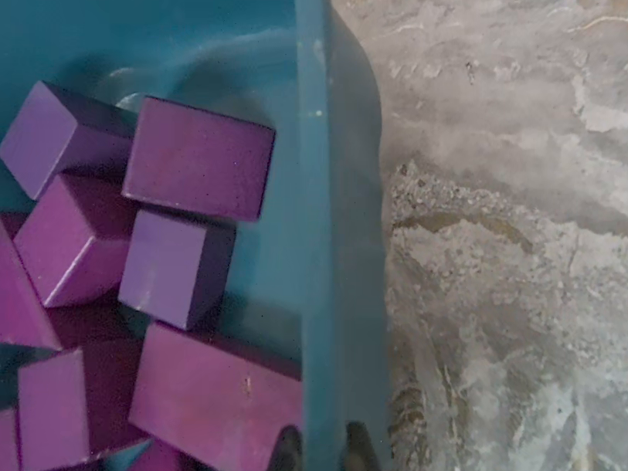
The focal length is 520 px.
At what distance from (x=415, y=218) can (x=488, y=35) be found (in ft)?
0.190

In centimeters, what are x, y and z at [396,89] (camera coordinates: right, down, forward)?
(2.7, -4.5, 16.4)

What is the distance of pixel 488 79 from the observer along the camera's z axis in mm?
152

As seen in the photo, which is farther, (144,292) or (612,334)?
(144,292)

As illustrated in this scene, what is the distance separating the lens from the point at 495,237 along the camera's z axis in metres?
0.151

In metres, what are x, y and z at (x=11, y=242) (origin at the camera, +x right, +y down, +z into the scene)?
(-0.104, 0.001, 0.184)

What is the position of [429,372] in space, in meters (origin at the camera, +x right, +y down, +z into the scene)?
(0.034, 0.036, 0.158)

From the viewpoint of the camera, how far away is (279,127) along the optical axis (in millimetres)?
169

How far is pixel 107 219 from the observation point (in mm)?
175

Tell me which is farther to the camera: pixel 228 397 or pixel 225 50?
pixel 225 50

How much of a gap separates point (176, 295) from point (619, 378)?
126 millimetres

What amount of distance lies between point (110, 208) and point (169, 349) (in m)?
0.051

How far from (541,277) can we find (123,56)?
0.159m

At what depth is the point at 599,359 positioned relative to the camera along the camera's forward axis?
0.461 feet

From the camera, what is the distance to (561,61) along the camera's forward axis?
0.144m

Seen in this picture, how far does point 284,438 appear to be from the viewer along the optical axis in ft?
0.305

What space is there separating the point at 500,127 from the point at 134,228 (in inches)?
4.84

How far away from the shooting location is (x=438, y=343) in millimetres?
157

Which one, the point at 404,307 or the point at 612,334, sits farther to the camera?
the point at 404,307

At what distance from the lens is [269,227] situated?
17.0 cm

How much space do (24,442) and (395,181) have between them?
13.7 centimetres
